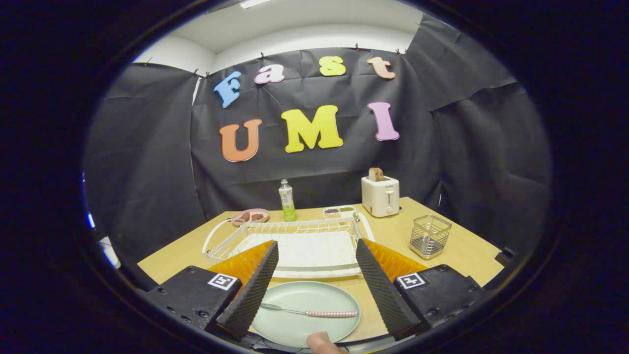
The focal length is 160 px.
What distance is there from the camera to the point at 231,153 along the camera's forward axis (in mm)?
935

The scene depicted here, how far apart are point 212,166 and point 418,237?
1228 mm

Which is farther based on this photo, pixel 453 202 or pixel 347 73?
pixel 347 73

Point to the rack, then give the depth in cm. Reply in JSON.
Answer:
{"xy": [290, 246], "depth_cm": 45.8}

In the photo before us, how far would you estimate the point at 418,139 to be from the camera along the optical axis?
89.3 cm

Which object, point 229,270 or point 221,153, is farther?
point 221,153

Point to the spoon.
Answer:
(335,314)

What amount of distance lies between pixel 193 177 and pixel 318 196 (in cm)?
94.5

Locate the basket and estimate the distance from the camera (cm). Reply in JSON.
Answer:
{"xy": [430, 236], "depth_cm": 28.7}

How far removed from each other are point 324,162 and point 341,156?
0.112 m

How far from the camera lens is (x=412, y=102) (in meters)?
0.858

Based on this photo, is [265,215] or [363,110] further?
[363,110]

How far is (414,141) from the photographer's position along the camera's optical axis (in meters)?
0.903

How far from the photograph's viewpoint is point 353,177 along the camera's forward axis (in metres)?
0.945

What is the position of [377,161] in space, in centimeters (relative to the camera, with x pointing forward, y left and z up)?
(93.7, -36.2, 13.8)

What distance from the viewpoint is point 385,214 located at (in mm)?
612

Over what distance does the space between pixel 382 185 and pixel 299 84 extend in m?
0.917

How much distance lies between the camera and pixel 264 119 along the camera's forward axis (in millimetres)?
920

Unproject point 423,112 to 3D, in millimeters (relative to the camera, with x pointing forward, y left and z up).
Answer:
(848, -750, 565)

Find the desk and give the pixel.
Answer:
(462, 253)

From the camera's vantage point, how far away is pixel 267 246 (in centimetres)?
13.2
